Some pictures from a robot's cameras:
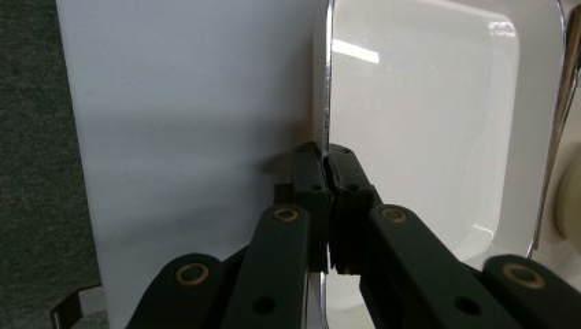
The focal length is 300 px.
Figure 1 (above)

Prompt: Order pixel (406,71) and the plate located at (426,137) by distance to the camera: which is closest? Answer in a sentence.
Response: I'd say pixel (406,71).

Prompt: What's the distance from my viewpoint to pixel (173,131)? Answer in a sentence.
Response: It's 0.100 m away.

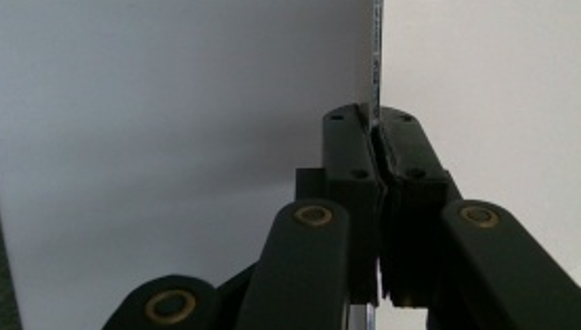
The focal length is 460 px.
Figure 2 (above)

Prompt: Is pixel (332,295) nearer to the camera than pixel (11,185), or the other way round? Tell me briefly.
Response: Pixel (332,295).

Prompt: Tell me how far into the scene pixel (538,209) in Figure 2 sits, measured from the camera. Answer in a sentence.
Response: It's about 0.166 m away.

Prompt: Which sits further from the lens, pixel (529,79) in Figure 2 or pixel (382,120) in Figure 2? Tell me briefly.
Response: Farther: pixel (529,79) in Figure 2

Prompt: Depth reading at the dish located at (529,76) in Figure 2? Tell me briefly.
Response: Close to 0.148 m.

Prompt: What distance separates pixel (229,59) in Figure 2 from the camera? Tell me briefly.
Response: 0.170 m.

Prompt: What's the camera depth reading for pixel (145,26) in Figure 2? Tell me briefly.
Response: Approximately 0.158 m.

